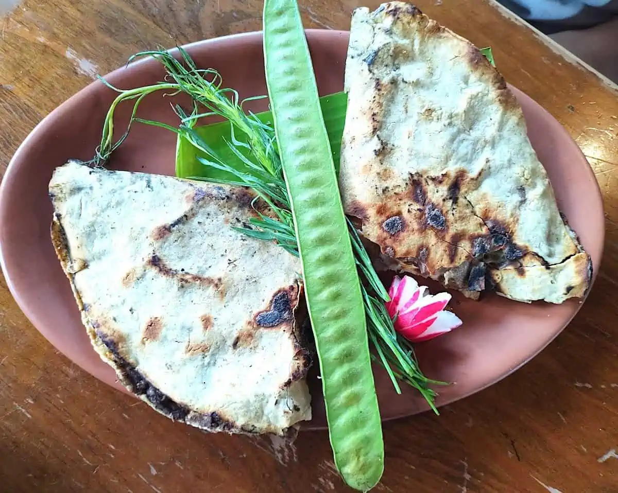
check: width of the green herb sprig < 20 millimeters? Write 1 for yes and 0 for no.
0

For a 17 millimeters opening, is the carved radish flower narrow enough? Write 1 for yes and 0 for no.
0

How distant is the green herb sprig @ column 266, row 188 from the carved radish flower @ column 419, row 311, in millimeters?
100 millimeters

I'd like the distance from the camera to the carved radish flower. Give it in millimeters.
364 millimeters

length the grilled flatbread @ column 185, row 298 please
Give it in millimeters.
171 millimeters

